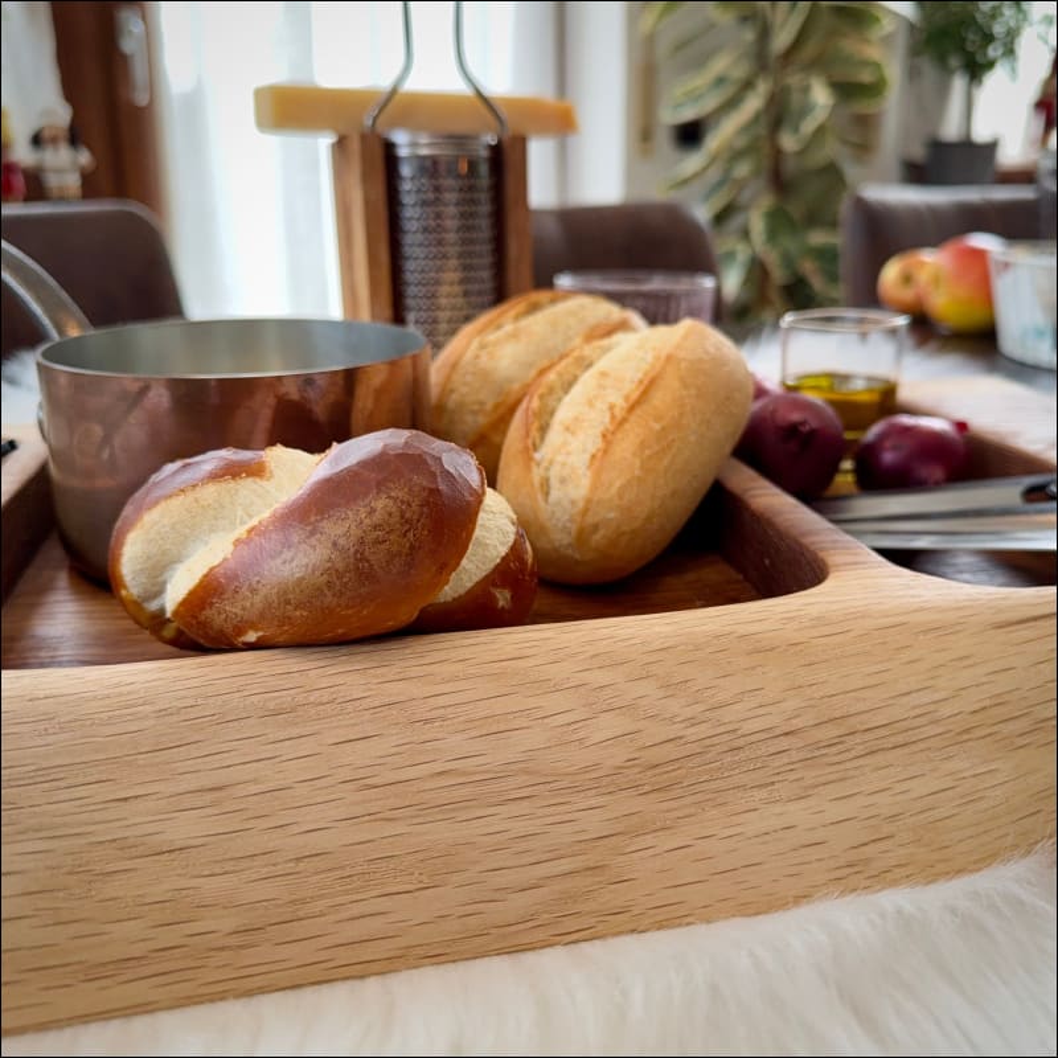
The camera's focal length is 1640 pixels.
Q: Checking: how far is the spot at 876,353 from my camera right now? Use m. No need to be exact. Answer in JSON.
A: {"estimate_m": 0.82}
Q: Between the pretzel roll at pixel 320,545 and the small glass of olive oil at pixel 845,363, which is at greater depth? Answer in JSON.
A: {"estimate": "small glass of olive oil"}
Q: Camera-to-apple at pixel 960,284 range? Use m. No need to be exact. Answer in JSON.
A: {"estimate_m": 1.18}
